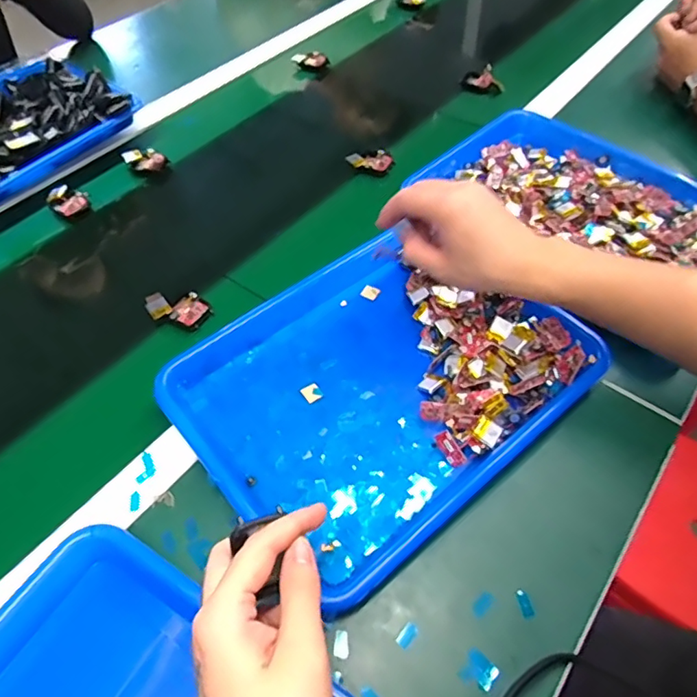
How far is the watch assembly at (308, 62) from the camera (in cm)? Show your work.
Opposite edges: (292, 62), (328, 57)
Physical span ~ 5.7 cm
Span in pixels = sqrt((328 - 292)**2 + (62 - 57)**2) = 36 px
Focal length ~ 530 px
Depth = focal length * physical span / span in pixels = 530 * 5.7 / 36 = 83.9 cm
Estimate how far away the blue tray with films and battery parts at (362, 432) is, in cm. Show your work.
Opposite edges: (323, 610), (610, 349)
Physical span ~ 34.5 cm
Span in pixels = sqrt((610 - 323)**2 + (610 - 349)**2) = 388 px
Depth = focal length * physical span / span in pixels = 530 * 34.5 / 388 = 47.1 cm
